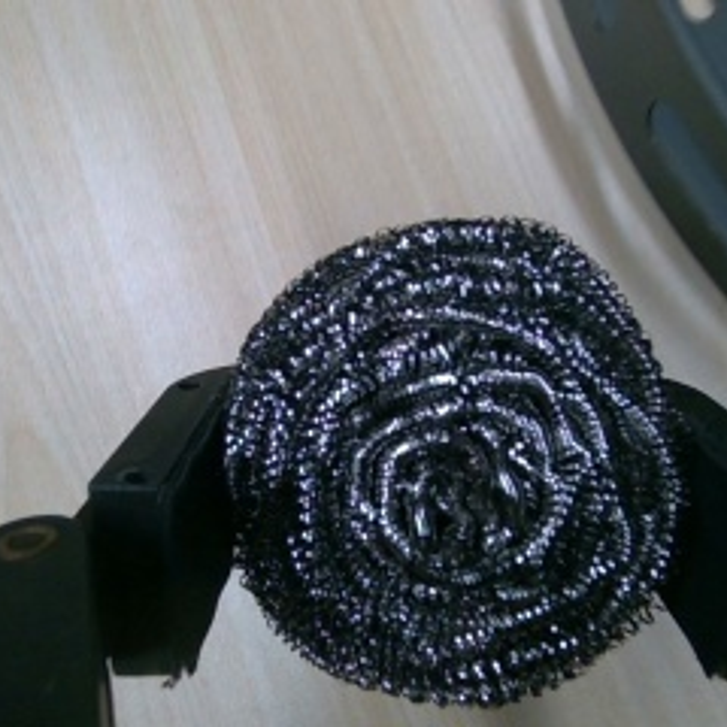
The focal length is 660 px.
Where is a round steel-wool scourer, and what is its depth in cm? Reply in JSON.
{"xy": [449, 468], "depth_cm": 6.2}
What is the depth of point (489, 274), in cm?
6.4
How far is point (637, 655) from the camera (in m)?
0.152
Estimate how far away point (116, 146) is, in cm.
16.9
